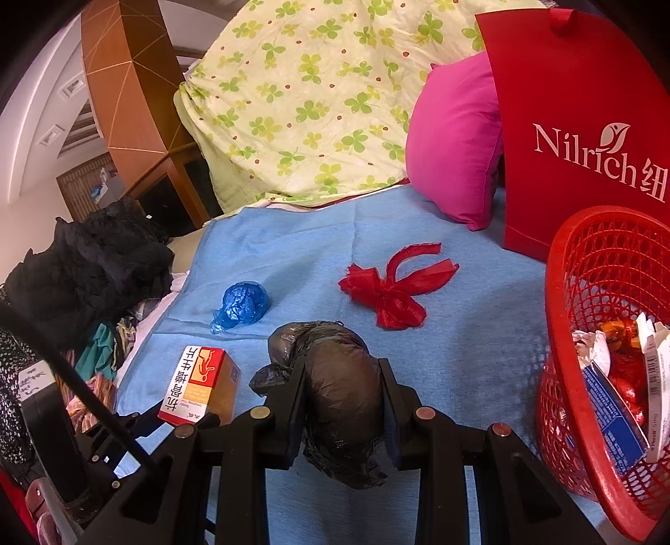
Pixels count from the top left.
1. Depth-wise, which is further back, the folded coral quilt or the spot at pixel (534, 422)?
Not in frame.
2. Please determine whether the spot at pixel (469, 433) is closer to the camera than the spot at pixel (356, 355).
Yes.
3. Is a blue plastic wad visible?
Yes.
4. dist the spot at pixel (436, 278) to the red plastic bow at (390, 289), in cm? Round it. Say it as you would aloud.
Seven centimetres.
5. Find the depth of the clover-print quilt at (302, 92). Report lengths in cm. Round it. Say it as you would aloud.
Seventy-six centimetres.
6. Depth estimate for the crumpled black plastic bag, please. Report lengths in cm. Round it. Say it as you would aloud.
Ten centimetres.
